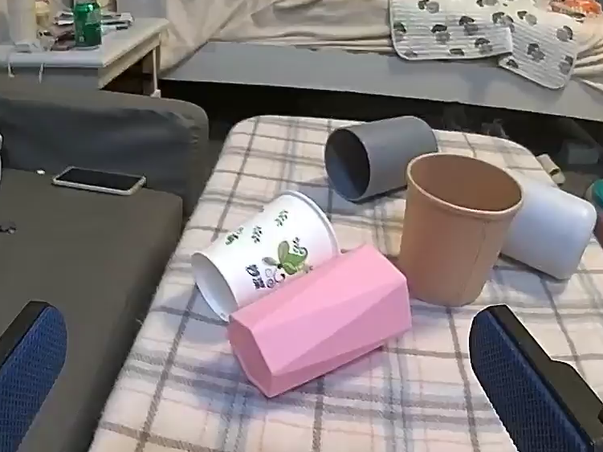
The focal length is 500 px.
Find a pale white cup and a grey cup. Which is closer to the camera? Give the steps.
Pale white cup: pixel (277, 246), depth ≈ 31.3 cm
Grey cup: pixel (366, 159), depth ≈ 47.3 cm
Comparison: 31.3 < 47.3
Answer: pale white cup
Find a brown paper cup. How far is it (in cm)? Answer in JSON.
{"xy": [437, 257], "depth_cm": 32.5}
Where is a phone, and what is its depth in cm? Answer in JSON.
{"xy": [76, 177], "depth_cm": 87.4}
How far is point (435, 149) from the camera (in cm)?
48.1
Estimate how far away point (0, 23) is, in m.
1.17
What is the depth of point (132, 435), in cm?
23.6
